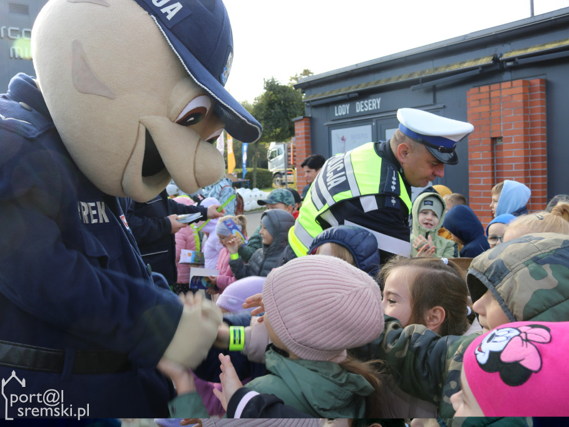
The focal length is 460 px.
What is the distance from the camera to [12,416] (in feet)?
2.83

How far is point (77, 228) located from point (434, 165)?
197cm

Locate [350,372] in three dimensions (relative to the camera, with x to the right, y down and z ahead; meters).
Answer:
(0.15, 0.35, 1.02)

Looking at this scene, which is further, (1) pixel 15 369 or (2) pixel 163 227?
(2) pixel 163 227

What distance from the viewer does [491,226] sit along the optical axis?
3.38 m

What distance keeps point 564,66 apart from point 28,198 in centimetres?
535

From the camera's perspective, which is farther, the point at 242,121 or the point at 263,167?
the point at 263,167

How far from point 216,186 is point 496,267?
4.58 m

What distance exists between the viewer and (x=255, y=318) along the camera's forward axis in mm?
1105

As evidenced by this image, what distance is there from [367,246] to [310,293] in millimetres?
991

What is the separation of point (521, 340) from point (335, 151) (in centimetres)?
663

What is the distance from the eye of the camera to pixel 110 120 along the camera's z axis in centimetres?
97

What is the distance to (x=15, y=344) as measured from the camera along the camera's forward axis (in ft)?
2.91

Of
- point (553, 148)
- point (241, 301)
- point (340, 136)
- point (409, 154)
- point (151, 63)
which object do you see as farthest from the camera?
point (340, 136)

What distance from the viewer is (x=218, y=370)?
97 cm

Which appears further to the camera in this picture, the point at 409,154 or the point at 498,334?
the point at 409,154

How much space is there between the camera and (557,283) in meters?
1.00

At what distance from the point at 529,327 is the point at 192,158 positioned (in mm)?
783

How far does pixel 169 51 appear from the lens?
100cm

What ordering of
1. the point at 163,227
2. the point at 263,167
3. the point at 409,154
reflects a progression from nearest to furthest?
the point at 409,154 → the point at 163,227 → the point at 263,167

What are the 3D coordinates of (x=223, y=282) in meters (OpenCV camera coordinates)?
(-0.45, 0.50, 3.35)

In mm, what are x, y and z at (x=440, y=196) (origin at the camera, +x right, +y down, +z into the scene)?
(1284, -137, 3809)

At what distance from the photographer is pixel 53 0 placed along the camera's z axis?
98 cm
